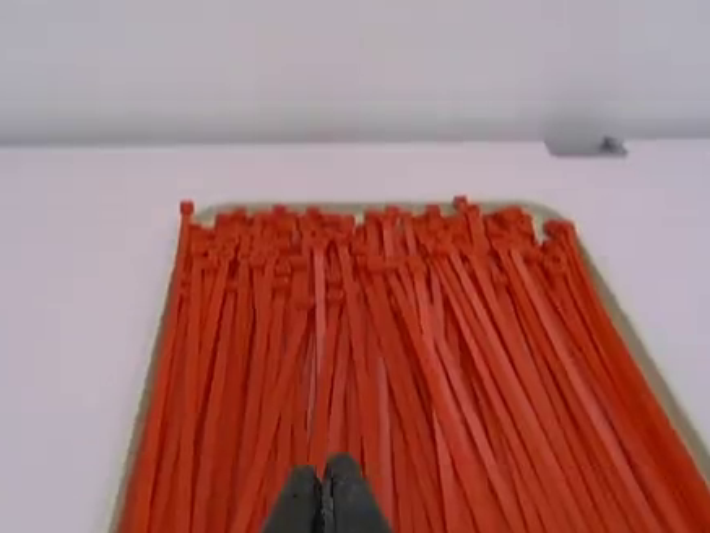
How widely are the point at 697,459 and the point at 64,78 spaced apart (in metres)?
0.515

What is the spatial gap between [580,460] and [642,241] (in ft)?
0.706

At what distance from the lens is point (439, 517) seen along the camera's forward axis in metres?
0.261

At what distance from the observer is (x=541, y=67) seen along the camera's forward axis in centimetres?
54.6

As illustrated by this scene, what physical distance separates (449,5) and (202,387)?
368 mm

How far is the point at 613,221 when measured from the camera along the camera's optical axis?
465mm

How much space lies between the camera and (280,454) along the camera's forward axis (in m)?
0.281

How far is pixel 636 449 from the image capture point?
293mm

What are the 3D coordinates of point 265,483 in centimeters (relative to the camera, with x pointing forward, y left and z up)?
(26.9, 3.8, -9.2)

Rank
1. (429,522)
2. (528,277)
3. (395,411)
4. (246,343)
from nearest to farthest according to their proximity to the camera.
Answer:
1. (429,522)
2. (395,411)
3. (246,343)
4. (528,277)

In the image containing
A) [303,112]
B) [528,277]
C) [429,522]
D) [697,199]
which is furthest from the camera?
[303,112]

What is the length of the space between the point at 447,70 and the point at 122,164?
281 mm

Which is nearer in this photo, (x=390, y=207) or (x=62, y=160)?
(x=390, y=207)

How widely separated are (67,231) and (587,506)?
35.4cm

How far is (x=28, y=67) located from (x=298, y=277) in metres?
0.318

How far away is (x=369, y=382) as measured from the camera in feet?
1.029

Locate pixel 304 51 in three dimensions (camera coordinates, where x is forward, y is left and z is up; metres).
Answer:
(0.520, 0.042, 0.178)

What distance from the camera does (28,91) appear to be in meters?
0.515

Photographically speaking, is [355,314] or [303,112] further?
[303,112]

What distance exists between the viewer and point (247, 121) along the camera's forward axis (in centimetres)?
55.0

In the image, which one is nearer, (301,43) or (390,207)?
(390,207)

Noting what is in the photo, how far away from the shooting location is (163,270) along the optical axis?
392mm

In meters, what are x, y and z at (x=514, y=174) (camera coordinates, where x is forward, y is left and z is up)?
(0.514, -0.127, 0.074)
